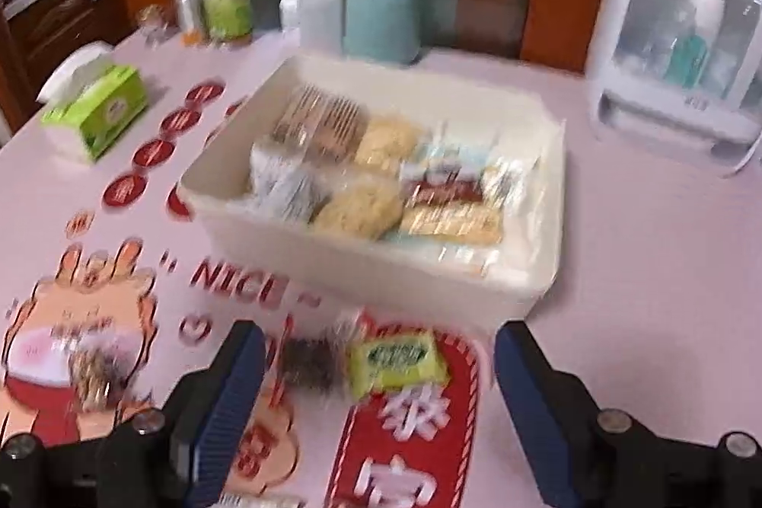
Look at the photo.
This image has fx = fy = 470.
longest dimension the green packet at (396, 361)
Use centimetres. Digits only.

7.1

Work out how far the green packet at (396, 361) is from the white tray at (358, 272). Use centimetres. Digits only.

7.5

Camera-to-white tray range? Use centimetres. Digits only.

36.1

